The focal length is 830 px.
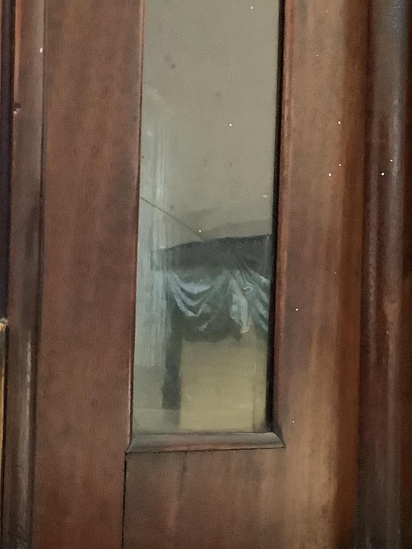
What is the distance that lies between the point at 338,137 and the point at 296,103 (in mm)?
53

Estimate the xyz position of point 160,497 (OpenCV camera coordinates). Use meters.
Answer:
(-0.03, 0.14, 0.52)

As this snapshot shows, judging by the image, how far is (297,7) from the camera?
25.8 inches

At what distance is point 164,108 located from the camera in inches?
22.4

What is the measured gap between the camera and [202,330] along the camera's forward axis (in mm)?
577

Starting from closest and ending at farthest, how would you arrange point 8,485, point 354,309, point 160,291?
point 8,485 → point 160,291 → point 354,309

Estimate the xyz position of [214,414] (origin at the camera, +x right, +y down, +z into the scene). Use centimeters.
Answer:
(1, 10, 58)

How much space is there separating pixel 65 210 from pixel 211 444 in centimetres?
19

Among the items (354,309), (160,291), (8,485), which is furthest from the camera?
(354,309)

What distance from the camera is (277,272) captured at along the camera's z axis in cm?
62

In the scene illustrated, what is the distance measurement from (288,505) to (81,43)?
0.35 metres

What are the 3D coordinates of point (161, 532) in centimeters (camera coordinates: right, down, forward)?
(-3, 16, 52)

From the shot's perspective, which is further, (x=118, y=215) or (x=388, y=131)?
(x=388, y=131)

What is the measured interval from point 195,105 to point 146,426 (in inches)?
8.9

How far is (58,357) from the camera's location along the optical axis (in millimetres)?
481

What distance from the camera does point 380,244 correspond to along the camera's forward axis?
69cm

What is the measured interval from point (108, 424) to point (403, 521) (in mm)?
295

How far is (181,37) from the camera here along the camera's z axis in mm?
585

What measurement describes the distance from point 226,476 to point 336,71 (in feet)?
1.11

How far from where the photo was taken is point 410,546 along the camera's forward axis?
0.66m

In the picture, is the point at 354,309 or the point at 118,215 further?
the point at 354,309

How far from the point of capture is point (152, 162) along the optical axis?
56cm

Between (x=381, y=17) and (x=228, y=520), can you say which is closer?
(x=228, y=520)
